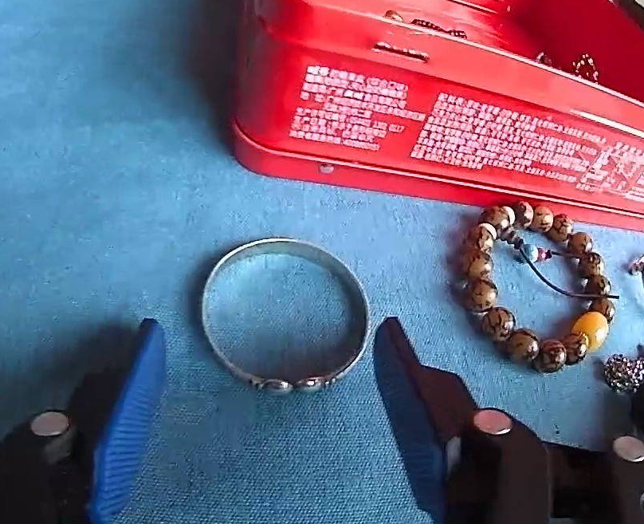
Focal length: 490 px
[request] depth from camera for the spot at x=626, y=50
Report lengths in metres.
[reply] 0.257
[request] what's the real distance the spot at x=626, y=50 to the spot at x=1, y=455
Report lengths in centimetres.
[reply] 36.1
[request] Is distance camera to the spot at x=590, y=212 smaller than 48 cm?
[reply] Yes
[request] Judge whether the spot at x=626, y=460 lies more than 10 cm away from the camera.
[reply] No
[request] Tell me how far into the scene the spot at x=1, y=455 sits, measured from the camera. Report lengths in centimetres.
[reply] 6.1
